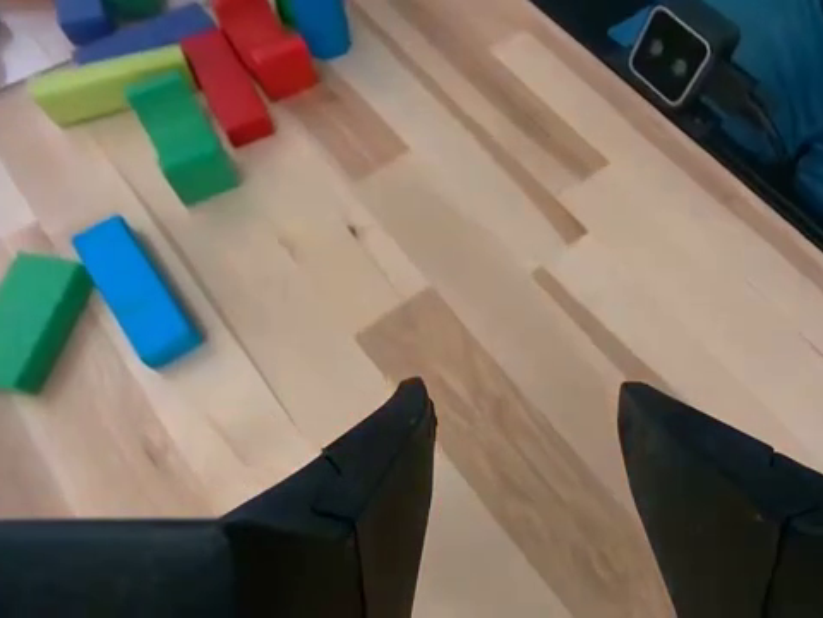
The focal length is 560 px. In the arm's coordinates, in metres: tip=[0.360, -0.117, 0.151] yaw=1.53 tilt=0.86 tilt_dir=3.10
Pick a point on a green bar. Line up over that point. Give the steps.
Green bar: at (21, 321)
Going straight down, the gripper lands at: (499, 525)
Offset right in the picture ≈ -0.206 m
Offset up in the picture ≈ 0.076 m
Picture right, in the arm's axes = (cos(yaw), sin(yaw)) = (cos(1.53), sin(1.53)) = (0.041, 0.999)
Picture up, in the arm's axes = (-sin(yaw), cos(yaw)) = (-0.999, 0.041)
Move = offset right * picture right + offset up * picture up = -0.206 * (0.041, 0.999) + 0.076 * (-0.999, 0.041) = (-0.084, -0.203) m
New position = tip + move = (0.360, -0.117) + (-0.084, -0.203) = (0.276, -0.320) m
Length of the move = sqrt((-0.084)^2 + (-0.203)^2) = 0.220 m
Lined up to begin with (within 0.02 m)? 0.220 >= 0.02, so no
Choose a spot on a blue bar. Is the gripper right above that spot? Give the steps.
Blue bar: at (134, 287)
Going straight down, the gripper lands at: (499, 525)
Offset right in the picture ≈ -0.164 m
Offset up in the picture ≈ 0.094 m
Picture right, in the arm's axes = (cos(yaw), sin(yaw)) = (cos(1.53), sin(1.53)) = (0.041, 0.999)
Picture up, in the arm's axes = (-sin(yaw), cos(yaw)) = (-0.999, 0.041)
Move = offset right * picture right + offset up * picture up = -0.164 * (0.041, 0.999) + 0.094 * (-0.999, 0.041) = (-0.101, -0.160) m
New position = tip + move = (0.360, -0.117) + (-0.101, -0.160) = (0.259, -0.277) m
Length of the move = sqrt((-0.101)^2 + (-0.160)^2) = 0.189 m
Lined up (within 0.02 m)? 0.189 >= 0.02, so no
